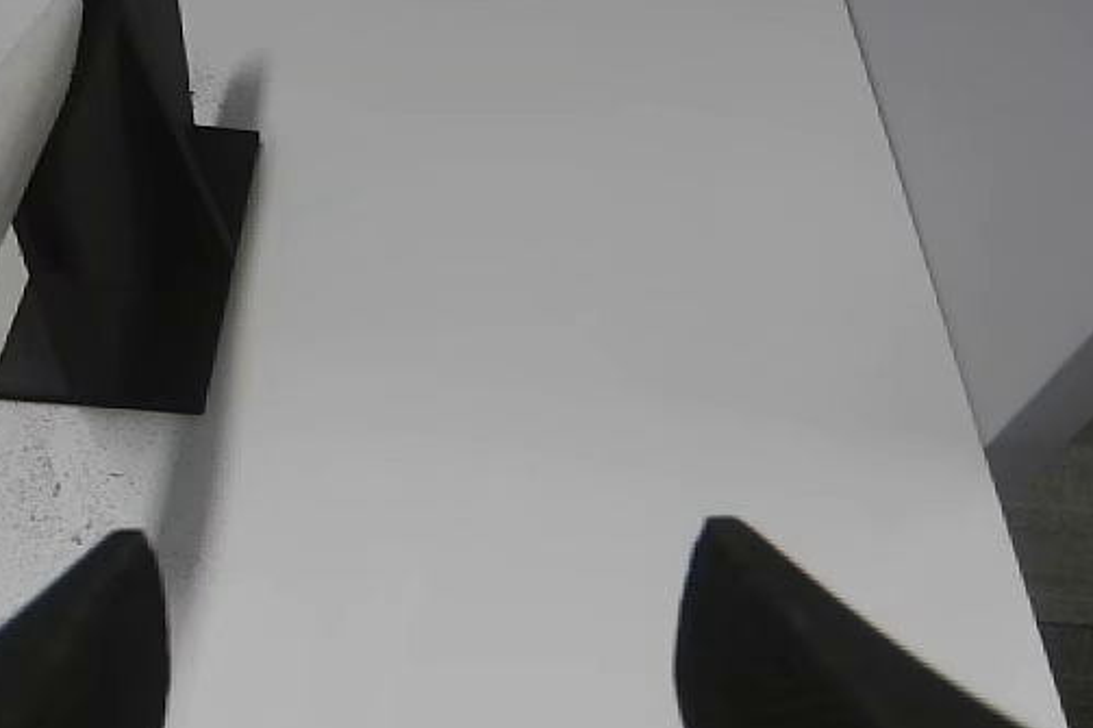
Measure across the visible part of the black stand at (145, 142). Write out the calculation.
Physical size: about 16.5 cm
Edge pixels: (90, 404), (176, 0)
Apparent size = sqrt((176 - 90)^2 + (404 - 0)^2) = 413 px
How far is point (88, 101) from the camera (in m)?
0.327
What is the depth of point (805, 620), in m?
0.095
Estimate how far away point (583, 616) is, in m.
0.367
